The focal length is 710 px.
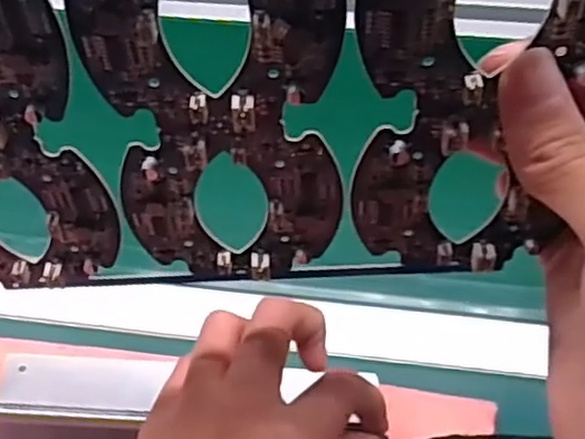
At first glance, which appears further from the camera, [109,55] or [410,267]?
[410,267]

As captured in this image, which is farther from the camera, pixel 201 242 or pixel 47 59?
pixel 201 242

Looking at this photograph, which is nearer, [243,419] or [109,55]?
[109,55]

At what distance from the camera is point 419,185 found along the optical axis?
8.49 inches

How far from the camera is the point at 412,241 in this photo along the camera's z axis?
23.7 centimetres

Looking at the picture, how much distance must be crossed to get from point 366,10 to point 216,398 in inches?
5.74

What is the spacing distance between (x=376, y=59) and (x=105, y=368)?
273 mm

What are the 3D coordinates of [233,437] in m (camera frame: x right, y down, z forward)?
(-0.020, 0.073, 0.242)

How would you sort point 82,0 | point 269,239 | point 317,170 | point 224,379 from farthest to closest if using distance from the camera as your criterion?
point 224,379 > point 269,239 > point 317,170 > point 82,0

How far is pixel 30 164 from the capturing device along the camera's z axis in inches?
8.03

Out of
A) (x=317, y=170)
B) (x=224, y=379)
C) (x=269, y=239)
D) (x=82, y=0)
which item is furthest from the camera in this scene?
(x=224, y=379)

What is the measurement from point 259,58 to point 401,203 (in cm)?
6.8

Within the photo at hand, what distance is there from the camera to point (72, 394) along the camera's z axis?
1.214 ft

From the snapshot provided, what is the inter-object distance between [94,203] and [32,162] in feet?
0.078

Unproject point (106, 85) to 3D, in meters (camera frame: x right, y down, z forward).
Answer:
(-0.049, -0.036, 0.184)

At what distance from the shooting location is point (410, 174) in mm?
212

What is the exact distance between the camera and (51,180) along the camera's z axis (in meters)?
0.209

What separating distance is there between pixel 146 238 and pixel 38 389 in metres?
0.181

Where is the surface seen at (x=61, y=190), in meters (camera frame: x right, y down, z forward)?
(-0.071, -0.009, 0.212)

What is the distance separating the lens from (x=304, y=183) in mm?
214

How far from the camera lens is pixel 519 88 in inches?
7.03

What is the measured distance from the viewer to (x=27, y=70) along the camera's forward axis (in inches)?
7.01
